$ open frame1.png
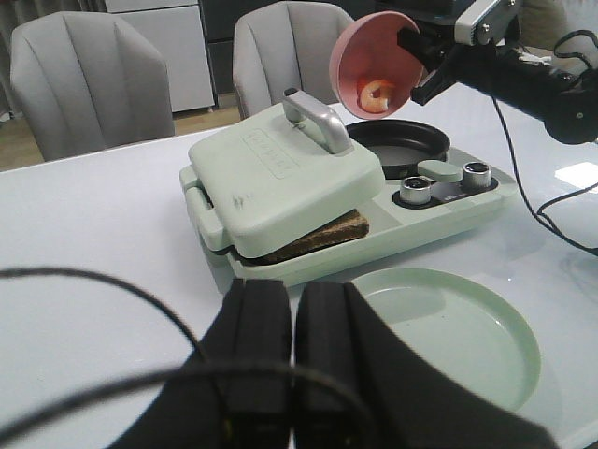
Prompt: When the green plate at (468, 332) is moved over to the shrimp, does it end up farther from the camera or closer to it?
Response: farther

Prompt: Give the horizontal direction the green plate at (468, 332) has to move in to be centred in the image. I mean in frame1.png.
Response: left

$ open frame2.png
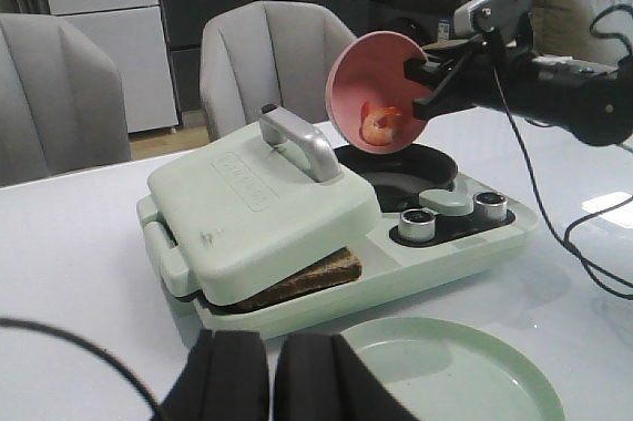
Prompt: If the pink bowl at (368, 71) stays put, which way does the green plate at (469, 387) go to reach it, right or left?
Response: left

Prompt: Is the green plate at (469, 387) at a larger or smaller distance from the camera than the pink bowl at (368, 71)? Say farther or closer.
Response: closer

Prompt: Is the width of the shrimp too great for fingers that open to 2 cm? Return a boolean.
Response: true

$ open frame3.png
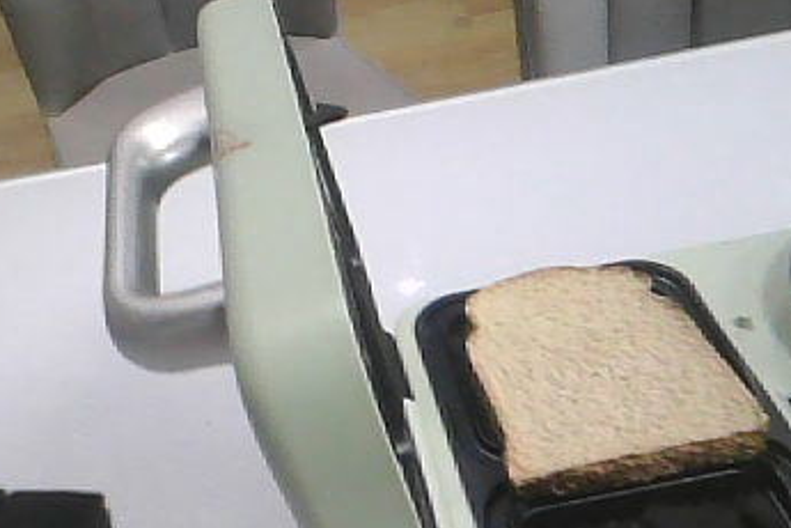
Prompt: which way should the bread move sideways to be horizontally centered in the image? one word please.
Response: left

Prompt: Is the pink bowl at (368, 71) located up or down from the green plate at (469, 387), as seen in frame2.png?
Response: up

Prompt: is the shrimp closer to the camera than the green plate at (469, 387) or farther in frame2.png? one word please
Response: farther

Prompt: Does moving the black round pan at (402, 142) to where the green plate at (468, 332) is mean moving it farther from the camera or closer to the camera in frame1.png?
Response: closer

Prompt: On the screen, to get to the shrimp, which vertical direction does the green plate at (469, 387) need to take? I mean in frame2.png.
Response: up

